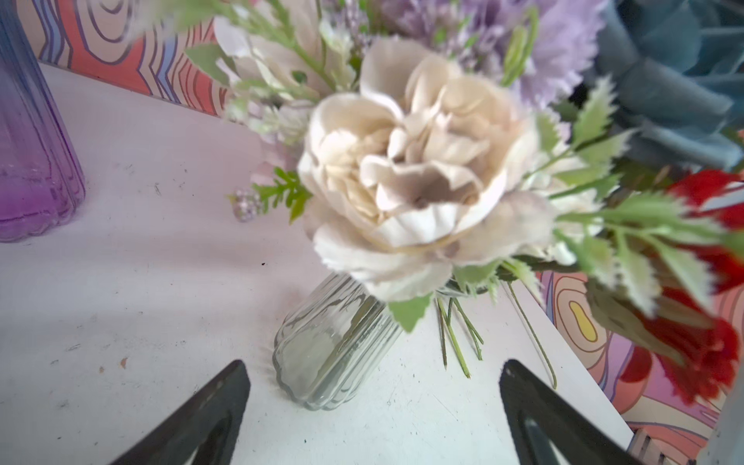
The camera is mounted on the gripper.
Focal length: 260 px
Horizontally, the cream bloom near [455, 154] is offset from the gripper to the right.
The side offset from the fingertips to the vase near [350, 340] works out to 1.9 centimeters to the left.
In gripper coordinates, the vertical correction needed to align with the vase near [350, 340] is 8.2 centimeters down.
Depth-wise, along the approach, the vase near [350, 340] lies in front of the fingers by 8.7 centimeters.
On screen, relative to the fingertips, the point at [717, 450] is lower.
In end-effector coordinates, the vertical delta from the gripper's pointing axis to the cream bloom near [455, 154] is 7.5 centimeters up.
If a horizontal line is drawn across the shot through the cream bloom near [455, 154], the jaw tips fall below it.
